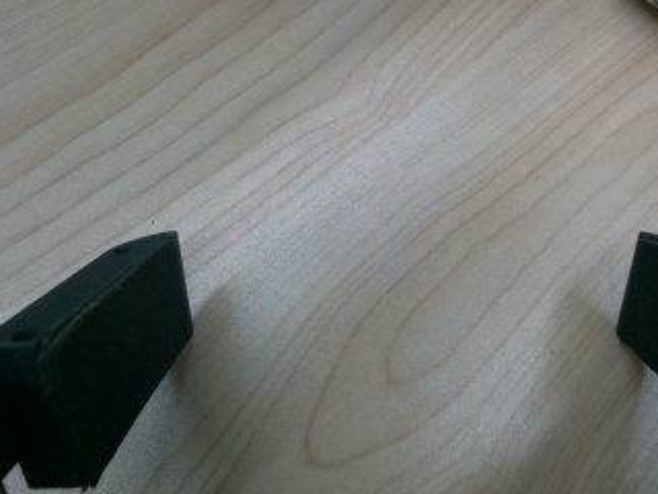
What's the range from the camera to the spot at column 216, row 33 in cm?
Approximately 16.0 centimetres.
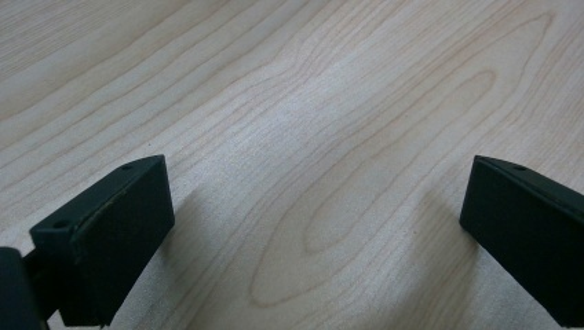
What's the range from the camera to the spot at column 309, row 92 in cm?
Approximately 13.6 centimetres.
